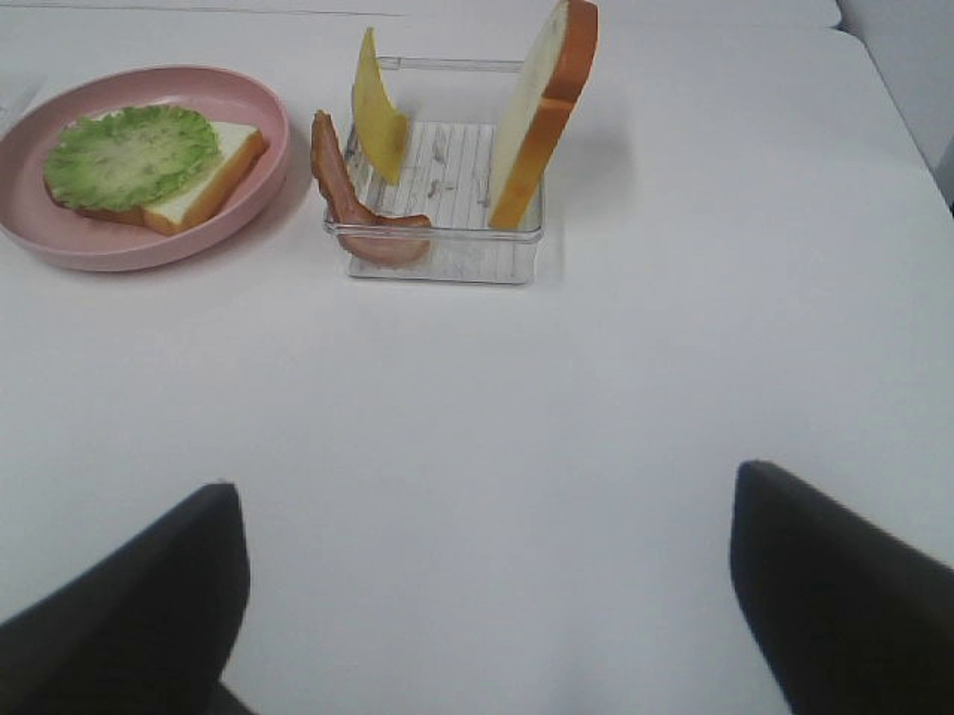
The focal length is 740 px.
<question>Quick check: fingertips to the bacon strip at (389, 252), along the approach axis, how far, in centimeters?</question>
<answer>35 centimeters</answer>
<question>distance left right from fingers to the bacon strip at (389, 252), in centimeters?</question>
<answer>5 centimeters to the left</answer>
